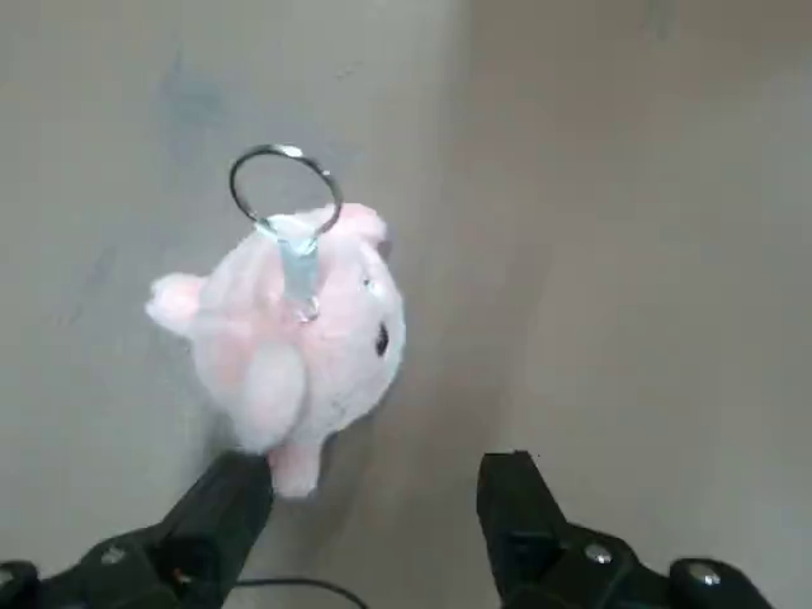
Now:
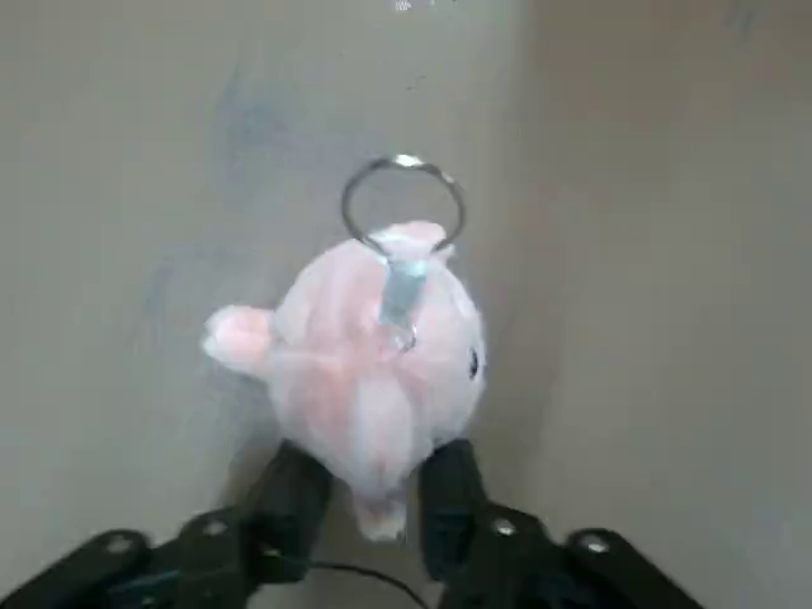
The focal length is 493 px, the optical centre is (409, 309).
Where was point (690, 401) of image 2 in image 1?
[611, 365]
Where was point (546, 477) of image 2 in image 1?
[478, 437]
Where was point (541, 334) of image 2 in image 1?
[473, 305]
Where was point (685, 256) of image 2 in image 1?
[607, 233]
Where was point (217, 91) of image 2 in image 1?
[159, 73]
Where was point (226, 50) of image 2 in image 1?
[167, 31]
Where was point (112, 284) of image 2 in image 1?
[56, 260]
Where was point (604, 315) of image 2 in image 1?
[532, 287]
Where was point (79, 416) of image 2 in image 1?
[24, 389]
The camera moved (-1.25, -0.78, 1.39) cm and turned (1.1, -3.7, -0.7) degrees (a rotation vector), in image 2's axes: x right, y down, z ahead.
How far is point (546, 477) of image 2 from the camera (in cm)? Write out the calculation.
In image 1: (478, 437)
Lens distortion: small
Corrected for the turn = (478, 437) rotated by (-1.1, 3.7, 0.7) degrees = (510, 450)
Disparity in x = 510 - 546 = -36 px
Pixels from centre = 510 - 409 = 101 px
Depth = (focal length * move right - pixels from centre * move ahead) / disparity = (493 * (-1.25) - 101 * 1.39) / (-36) = (-616.25 - 140.39) / (-36) = -756.64 / (-36) = 21.0 cm
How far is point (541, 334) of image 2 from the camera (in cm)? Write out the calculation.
In image 1: (473, 305)
Lens distortion: small
Corrected for the turn = (473, 305) rotated by (-1.1, 3.7, 0.7) degrees = (506, 315)
Disparity in x = 506 - 541 = -35 px
Pixels from centre = 506 - 409 = 97 px
Depth = (focal length * move right - pixels from centre * move ahead) / disparity = (493 * (-1.25) - 97 * 1.39) / (-35) = (-616.25 - 134.83) / (-35) = -751.08 / (-35) = 21.5 cm
